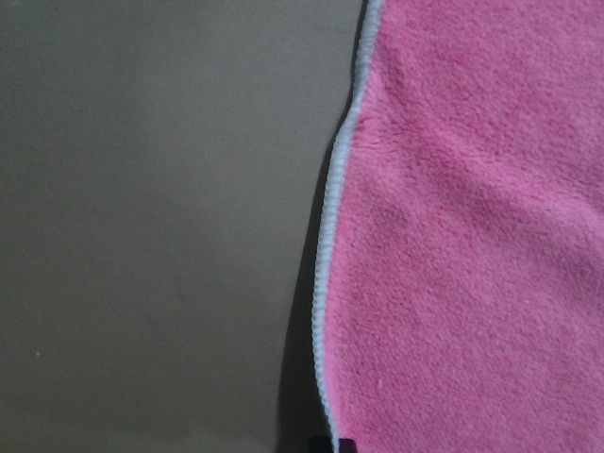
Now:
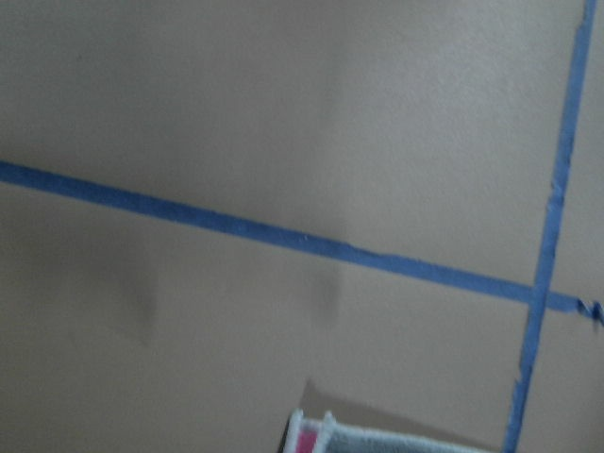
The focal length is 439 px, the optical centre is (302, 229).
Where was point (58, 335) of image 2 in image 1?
out of view
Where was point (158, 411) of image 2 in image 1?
out of view
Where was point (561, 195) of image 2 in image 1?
out of view
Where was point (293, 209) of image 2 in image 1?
out of view
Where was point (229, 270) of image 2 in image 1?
out of view
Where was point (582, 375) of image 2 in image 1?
out of view
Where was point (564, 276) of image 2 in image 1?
out of view
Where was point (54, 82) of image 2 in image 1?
out of view
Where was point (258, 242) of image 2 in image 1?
out of view
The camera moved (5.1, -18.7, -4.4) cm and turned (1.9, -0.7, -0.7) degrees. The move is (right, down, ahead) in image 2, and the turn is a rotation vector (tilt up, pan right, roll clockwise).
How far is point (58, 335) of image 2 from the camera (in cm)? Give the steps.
Same point in image 1: out of view, so can't triangulate
Depth ~ 21.4 cm
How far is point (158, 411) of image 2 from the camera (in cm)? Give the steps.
Same point in image 1: out of view, so can't triangulate
Depth ~ 21.8 cm
